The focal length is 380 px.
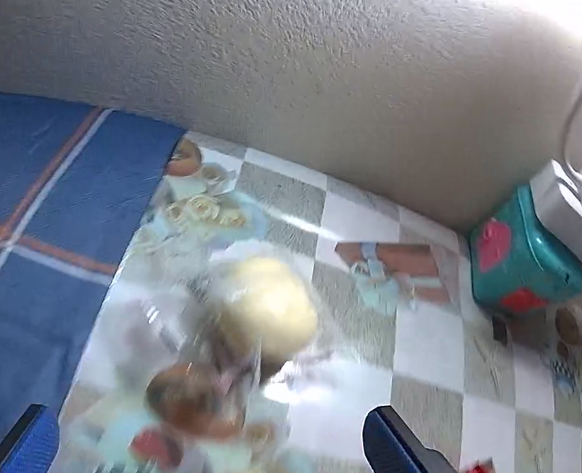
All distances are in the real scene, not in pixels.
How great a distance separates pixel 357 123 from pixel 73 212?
0.207 meters

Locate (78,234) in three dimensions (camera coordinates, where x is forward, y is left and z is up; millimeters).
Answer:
(211, 130, 5)

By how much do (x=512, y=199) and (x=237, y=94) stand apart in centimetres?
22.7

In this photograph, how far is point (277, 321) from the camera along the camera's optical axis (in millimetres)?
180

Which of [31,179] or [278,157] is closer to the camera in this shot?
[31,179]

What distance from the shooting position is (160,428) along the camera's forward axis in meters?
0.164

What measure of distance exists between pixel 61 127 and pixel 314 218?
211mm

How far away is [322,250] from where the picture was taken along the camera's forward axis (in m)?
0.266

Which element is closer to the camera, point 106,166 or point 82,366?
point 82,366

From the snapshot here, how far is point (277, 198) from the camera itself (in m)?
0.277

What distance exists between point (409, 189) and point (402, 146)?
43 mm

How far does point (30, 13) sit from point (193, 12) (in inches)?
5.08

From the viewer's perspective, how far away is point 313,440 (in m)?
0.188

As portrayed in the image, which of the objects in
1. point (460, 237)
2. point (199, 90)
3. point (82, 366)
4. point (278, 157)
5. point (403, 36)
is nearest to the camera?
point (82, 366)

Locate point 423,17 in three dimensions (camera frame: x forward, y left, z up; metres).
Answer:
(0.202, -0.089, 0.138)

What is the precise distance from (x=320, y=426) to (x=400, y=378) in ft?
0.219

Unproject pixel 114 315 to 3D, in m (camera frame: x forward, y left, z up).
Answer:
(0.189, 0.096, -0.042)

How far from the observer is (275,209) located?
27.0cm

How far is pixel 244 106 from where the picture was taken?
0.271 metres

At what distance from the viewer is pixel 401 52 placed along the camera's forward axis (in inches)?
8.81

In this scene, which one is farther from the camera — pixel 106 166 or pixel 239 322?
pixel 106 166

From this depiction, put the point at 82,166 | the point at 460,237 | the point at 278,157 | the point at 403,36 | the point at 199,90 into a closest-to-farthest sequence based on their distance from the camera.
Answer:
the point at 403,36 < the point at 82,166 < the point at 199,90 < the point at 278,157 < the point at 460,237

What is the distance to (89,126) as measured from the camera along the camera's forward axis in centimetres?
26.6
